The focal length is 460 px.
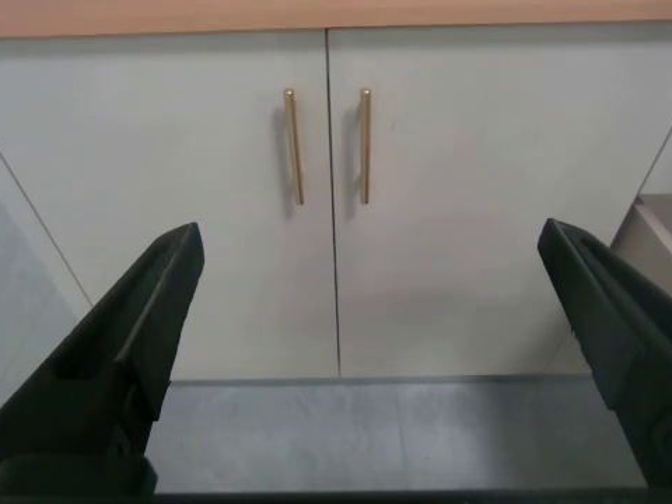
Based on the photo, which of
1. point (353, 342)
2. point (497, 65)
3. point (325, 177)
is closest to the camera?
point (497, 65)

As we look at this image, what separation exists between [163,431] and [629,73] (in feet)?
3.175

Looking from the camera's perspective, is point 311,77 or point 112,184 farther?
point 112,184

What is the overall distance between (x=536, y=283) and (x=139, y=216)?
59.2 cm

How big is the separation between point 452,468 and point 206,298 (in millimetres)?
566

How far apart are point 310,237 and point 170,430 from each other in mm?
563

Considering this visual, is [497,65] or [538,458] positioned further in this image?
[538,458]

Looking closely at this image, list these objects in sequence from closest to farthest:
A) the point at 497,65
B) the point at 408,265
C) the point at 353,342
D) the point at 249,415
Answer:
the point at 497,65 → the point at 408,265 → the point at 353,342 → the point at 249,415

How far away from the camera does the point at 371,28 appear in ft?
1.465

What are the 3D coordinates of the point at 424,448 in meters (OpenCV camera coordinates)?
(0.174, 0.387, 0.890)

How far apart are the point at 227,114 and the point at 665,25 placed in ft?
1.493

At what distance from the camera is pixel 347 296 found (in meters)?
0.722

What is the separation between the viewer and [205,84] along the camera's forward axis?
487mm

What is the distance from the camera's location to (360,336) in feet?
2.615

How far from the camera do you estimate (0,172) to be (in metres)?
0.572

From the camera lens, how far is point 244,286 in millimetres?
706

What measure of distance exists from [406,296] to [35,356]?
0.564 m

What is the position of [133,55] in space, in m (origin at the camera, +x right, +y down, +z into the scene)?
(-0.207, -0.201, 0.466)

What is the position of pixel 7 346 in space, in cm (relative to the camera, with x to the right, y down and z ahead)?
(-44.8, 12.9, 61.6)

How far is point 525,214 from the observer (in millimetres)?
612

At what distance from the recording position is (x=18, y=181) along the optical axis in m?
0.578

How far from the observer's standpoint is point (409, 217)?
24.13 inches
